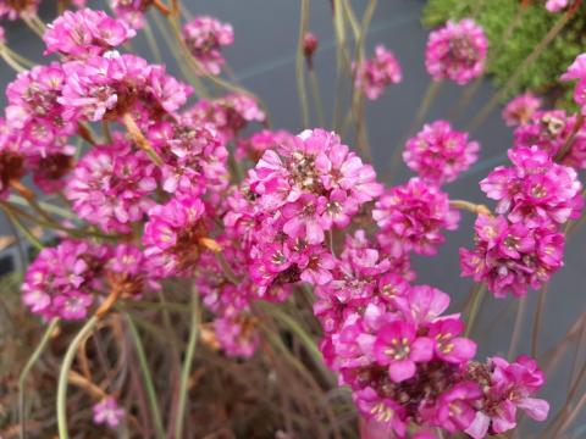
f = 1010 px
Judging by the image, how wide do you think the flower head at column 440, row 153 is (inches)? ~0.8 in
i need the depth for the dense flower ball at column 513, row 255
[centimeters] ~19.6 cm
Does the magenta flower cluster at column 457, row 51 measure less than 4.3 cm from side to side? yes
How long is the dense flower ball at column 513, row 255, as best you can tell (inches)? ~0.8 in
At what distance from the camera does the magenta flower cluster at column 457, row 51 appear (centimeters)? ~29.7 cm
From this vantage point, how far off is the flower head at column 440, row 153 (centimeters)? ~26.0 cm
